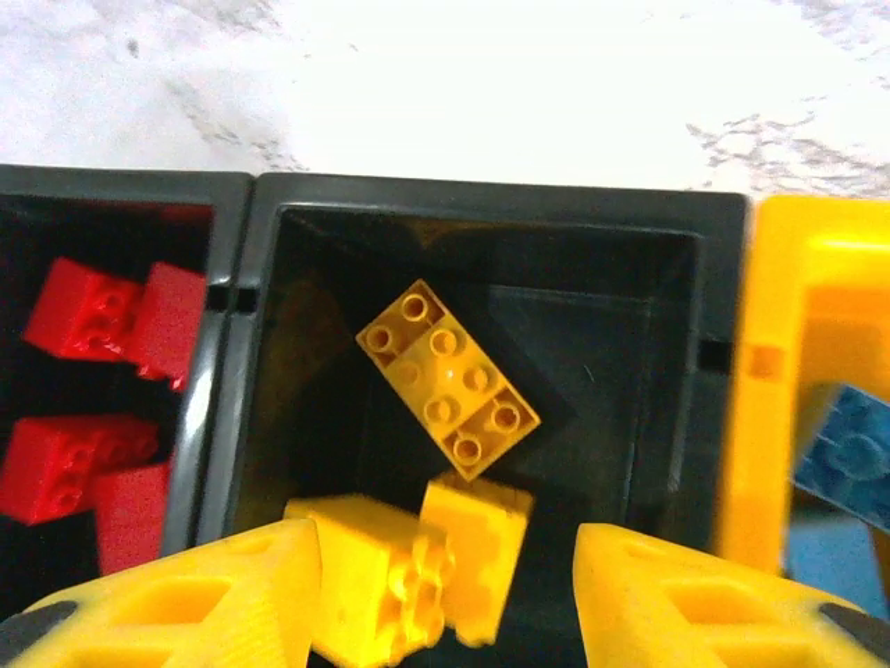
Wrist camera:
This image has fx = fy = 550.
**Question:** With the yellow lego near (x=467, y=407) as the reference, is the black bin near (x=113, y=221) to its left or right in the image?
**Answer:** left

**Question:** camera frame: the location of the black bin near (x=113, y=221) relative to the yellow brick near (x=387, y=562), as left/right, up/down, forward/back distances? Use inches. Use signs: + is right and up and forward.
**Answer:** -3.7, +3.7, +1.7

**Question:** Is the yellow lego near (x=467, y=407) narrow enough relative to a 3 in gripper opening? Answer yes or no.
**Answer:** Yes.

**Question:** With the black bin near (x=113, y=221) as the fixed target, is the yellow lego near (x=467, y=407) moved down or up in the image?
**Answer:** up

